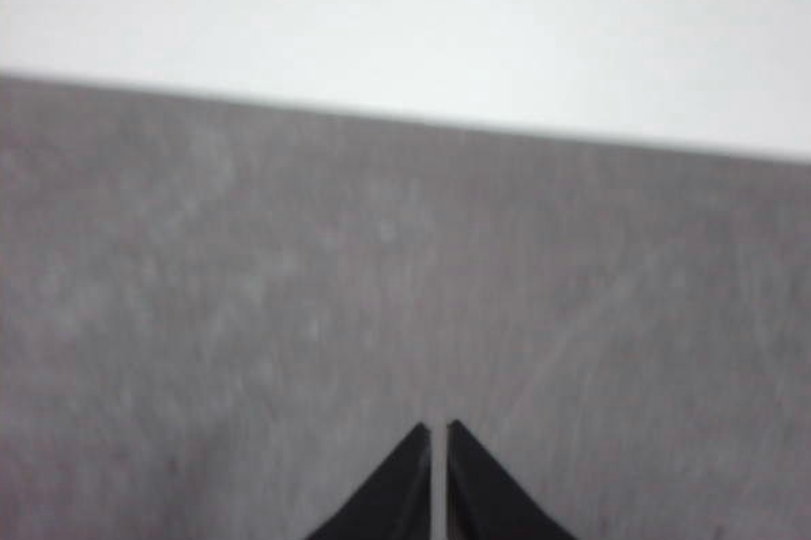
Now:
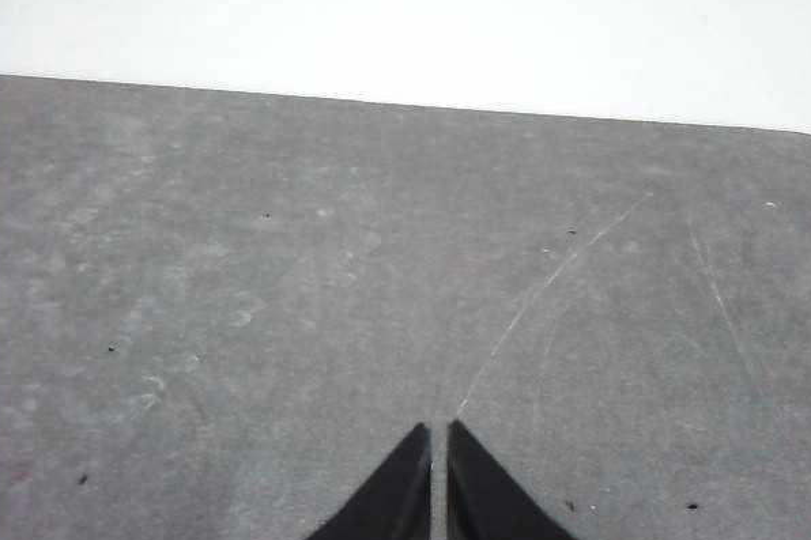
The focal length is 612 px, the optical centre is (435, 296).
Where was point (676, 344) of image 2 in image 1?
[716, 378]
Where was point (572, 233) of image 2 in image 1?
[621, 261]
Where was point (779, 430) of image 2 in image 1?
[809, 468]
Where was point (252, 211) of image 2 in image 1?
[321, 227]
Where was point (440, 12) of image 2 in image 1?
[505, 40]
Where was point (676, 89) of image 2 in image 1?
[735, 119]
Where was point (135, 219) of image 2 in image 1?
[218, 230]
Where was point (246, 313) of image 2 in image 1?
[315, 325]
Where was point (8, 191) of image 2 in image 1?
[107, 198]
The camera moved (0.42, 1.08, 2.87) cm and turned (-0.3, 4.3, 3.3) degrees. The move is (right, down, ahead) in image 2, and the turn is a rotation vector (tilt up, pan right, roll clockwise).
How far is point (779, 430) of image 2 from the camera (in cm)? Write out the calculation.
In image 1: (809, 468)
Lens distortion: small
Without the rotation = (809, 468) rotated by (0.3, -4.3, -3.3) degrees = (757, 438)
Shift in x = 757 − 779 = -22 px
Pixels from centre = 757 − 435 = 322 px
Depth = (focal length × move right − pixels from centre × move ahead) ÷ shift = (612 × 0.42 − 322 × 2.87) ÷ (-22) = (257.04 − 924.14) ÷ (-22) = -667.1 ÷ (-22) = 30.3 cm
